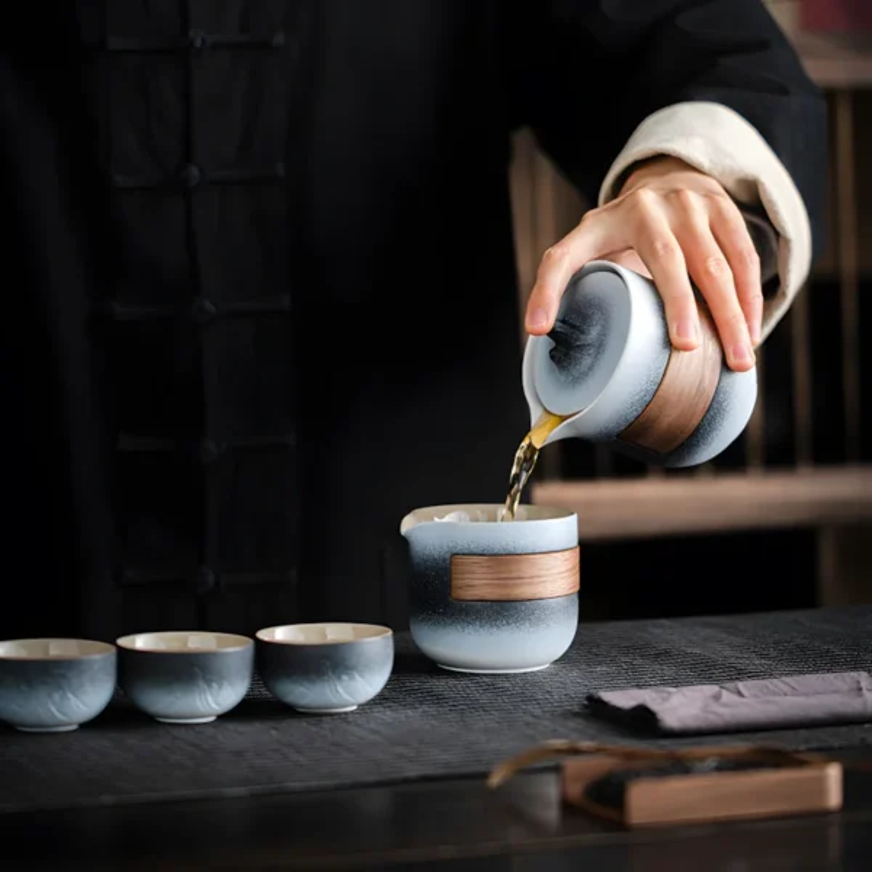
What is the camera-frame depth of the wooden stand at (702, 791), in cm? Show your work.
Opposite edges: (562, 791), (842, 791)
True size across the view ≈ 11.8 cm
Size in pixels = 842 − 562 = 280 px
Focal length ≈ 2860 px
Depth = focal length × true size ÷ size in pixels = 2860 × 11.8 ÷ 280 = 120.5 cm
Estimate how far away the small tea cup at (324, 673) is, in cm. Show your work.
Opposite edges: (258, 669), (393, 664)
True size across the view ≈ 6.4 cm
Size in pixels = √((393 − 258)² + (669 − 664)²) = 135 px
Depth = focal length × true size ÷ size in pixels = 2860 × 6.4 ÷ 135 = 135.6 cm
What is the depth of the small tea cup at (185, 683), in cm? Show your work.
Opposite edges: (120, 677), (252, 677)
True size across the view ≈ 6.2 cm
Size in pixels = 252 − 120 = 132 px
Depth = focal length × true size ÷ size in pixels = 2860 × 6.2 ÷ 132 = 134.3 cm
